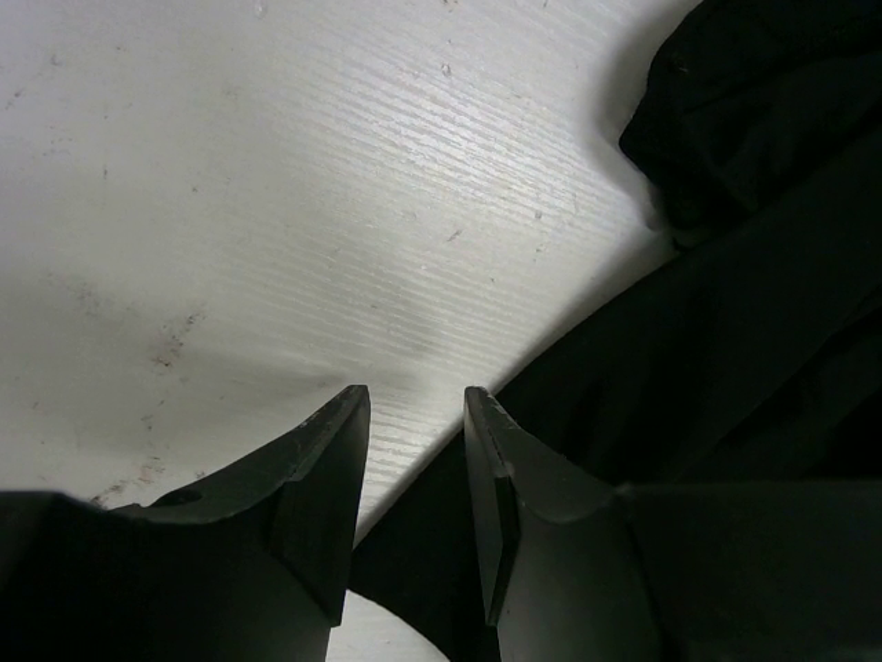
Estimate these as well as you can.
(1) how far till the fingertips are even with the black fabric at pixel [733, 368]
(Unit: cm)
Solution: 2.7 cm or so.
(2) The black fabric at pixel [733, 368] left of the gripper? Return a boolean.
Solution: false
